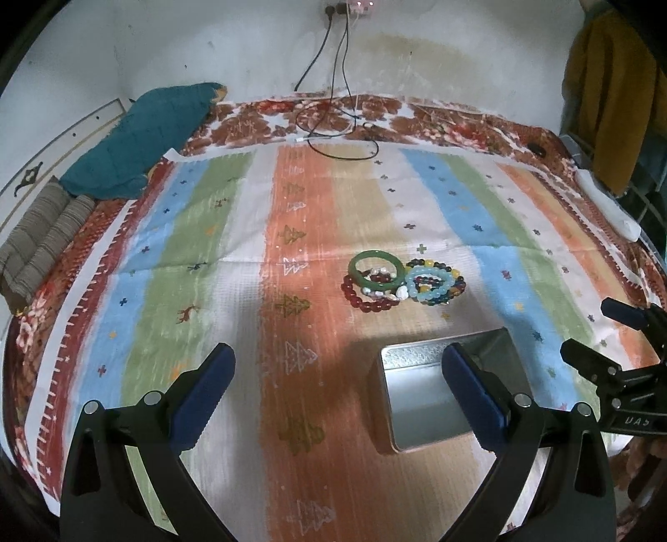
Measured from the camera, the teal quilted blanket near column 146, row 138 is 497 mm away.
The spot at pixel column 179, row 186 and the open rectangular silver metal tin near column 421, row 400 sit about 615 mm from each other.
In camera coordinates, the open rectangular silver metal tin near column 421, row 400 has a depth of 230 mm.
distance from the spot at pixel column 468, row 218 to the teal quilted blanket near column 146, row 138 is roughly 843 mm
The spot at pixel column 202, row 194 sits 456 mm from the camera.
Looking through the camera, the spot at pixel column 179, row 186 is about 483 mm away.
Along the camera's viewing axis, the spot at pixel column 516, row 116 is 812 mm out.
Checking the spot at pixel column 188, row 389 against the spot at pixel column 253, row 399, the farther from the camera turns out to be the spot at pixel column 253, row 399.
